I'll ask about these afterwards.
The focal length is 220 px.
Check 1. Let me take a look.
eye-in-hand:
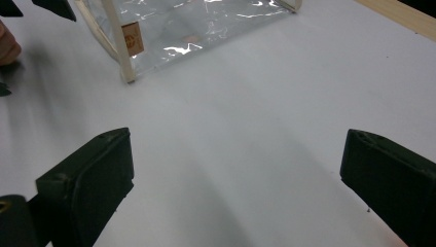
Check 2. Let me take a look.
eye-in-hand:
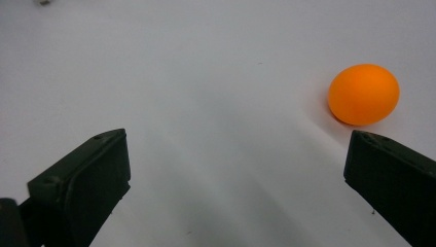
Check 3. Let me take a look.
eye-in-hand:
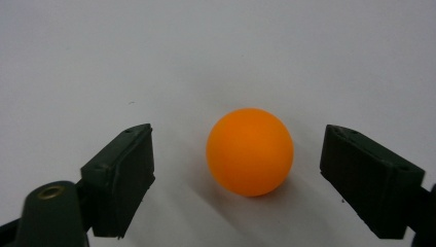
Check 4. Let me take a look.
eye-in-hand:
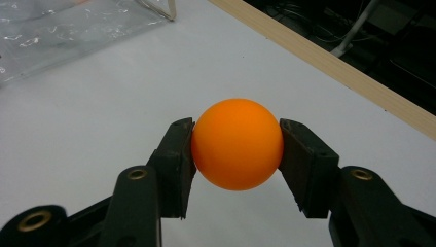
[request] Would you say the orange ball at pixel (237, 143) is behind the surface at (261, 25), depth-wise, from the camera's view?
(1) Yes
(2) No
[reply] (2)
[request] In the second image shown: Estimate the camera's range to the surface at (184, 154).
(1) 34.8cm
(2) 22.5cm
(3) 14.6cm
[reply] (3)
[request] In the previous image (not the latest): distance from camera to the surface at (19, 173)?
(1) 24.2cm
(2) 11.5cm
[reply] (2)
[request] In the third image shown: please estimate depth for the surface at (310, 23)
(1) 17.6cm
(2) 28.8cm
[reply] (1)
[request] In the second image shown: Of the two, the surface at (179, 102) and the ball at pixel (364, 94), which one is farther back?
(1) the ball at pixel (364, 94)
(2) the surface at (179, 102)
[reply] (2)
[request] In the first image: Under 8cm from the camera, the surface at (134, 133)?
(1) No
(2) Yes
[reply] (1)
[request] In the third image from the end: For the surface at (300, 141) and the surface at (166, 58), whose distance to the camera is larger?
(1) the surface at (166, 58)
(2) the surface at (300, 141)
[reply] (1)
